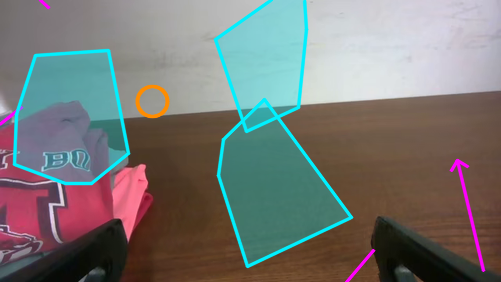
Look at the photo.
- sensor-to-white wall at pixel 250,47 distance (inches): 22.1
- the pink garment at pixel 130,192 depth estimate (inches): 12.8
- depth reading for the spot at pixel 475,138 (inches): 18.0
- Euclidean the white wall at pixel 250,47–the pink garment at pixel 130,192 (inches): 15.4
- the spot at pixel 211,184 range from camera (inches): 15.0
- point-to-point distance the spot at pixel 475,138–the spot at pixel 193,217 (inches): 20.0
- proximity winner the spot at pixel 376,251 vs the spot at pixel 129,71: spot at pixel 376,251
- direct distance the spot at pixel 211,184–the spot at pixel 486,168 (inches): 16.4
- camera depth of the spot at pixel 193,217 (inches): 12.9
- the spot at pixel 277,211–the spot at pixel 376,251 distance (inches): 9.5
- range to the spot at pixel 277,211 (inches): 12.9
